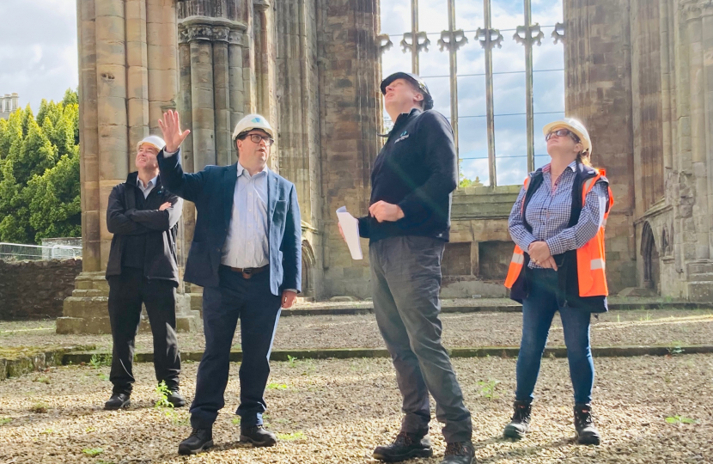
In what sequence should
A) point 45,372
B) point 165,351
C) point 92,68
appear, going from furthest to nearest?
1. point 92,68
2. point 45,372
3. point 165,351

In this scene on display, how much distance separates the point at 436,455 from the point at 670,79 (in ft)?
44.8

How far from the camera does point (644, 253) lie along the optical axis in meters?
18.9

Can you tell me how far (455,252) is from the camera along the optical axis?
2200cm

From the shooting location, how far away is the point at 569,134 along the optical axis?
3.76m

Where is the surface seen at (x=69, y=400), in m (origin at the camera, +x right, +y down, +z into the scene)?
(-1.64, 0.96, 4.88)

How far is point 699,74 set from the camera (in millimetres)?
13930

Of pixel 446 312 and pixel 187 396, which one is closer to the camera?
pixel 187 396

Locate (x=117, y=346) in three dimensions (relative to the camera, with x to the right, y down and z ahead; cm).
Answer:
(-130, 62, 463)

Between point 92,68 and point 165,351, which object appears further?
point 92,68

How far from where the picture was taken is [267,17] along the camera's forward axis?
635 inches

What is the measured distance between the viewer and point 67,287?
47.5ft

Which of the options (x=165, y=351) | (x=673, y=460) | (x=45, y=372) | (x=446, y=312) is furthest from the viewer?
(x=446, y=312)

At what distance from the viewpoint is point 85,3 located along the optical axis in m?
9.94

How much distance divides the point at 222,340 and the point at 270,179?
0.74 meters

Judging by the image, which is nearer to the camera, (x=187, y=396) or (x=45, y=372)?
(x=187, y=396)

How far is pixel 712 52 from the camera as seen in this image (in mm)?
13805

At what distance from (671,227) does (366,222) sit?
13277 mm

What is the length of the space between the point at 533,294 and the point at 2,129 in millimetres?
35746

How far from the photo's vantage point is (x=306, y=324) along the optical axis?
1157cm

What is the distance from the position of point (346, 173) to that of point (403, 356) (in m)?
18.7

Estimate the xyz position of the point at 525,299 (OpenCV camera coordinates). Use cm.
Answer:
(74, 30, 374)

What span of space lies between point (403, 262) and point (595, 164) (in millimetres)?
18098
